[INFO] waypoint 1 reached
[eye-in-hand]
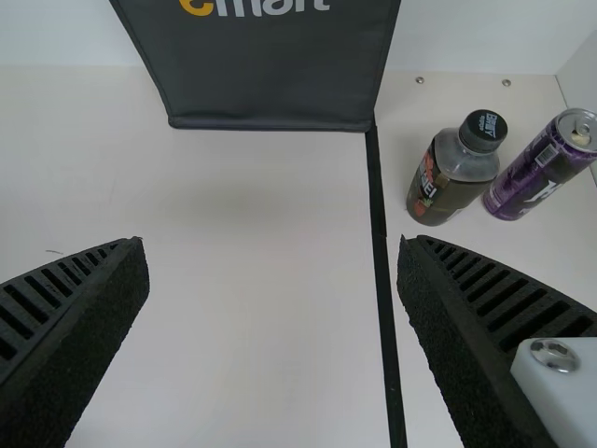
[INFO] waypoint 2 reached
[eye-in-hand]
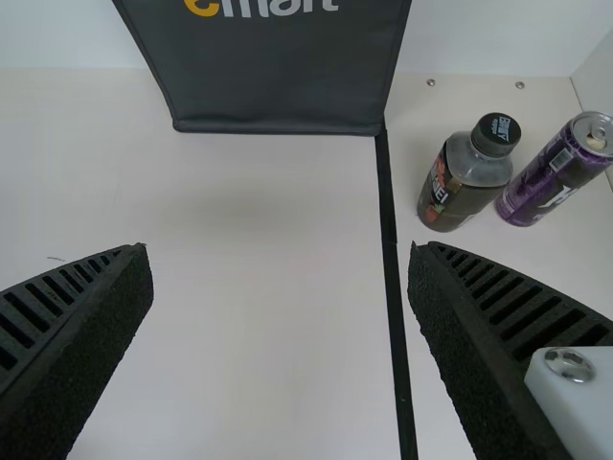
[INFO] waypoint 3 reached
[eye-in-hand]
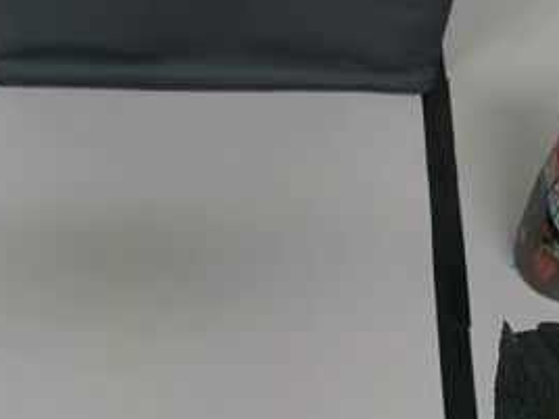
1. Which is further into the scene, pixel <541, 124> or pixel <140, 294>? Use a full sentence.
Looking at pixel <541, 124> and pixel <140, 294>, the one further back is pixel <541, 124>.
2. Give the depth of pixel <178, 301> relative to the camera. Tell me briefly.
The camera depth at pixel <178, 301> is 476 millimetres.
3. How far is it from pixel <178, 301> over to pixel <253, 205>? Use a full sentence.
The direct distance between pixel <178, 301> and pixel <253, 205> works out to 78 millimetres.
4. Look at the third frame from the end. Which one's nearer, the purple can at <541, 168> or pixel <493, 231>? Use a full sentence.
Of the purple can at <541, 168> and pixel <493, 231>, the lower depth value goes to the purple can at <541, 168>.
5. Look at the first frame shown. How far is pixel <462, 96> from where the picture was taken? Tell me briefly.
Pixel <462, 96> appears at a camera distance of 584 millimetres.
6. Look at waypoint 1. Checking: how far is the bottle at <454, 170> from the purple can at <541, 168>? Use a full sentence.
The vector from the bottle at <454, 170> to the purple can at <541, 168> has a length of 104 millimetres.
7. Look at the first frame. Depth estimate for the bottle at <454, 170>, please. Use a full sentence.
The z-distance from the camera to the bottle at <454, 170> is 374 millimetres.
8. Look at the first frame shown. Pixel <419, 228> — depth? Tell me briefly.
Looking through the camera, pixel <419, 228> is about 483 millimetres away.
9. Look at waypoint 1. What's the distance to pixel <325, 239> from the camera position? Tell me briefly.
In camera coordinates, pixel <325, 239> has a depth of 472 millimetres.
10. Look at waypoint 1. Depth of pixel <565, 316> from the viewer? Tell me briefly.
The depth of pixel <565, 316> is 74 millimetres.
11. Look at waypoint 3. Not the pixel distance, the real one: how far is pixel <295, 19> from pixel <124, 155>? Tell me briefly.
distance from pixel <295, 19> to pixel <124, 155> is roughly 136 millimetres
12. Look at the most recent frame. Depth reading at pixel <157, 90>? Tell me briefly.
The camera depth at pixel <157, 90> is 555 millimetres.
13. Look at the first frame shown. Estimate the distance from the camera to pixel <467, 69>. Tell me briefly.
The camera depth at pixel <467, 69> is 605 millimetres.
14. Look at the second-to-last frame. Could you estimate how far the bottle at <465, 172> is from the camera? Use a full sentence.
The distance between the lens and the bottle at <465, 172> is 374 millimetres.
